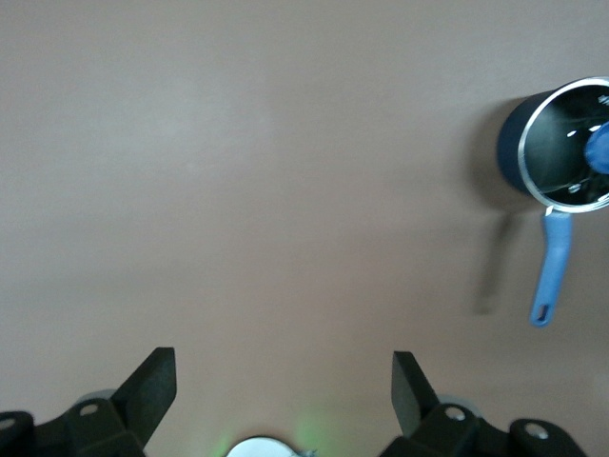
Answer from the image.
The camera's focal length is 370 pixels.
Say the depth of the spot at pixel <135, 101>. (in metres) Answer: 0.574 metres
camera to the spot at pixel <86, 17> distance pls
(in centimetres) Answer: 54.9 centimetres
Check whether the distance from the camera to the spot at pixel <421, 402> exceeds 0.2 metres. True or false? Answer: False
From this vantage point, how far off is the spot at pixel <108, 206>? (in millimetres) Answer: 616 millimetres
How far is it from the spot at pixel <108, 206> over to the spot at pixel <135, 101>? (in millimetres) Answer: 179 millimetres
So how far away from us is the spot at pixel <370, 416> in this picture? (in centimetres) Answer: 69.4 centimetres
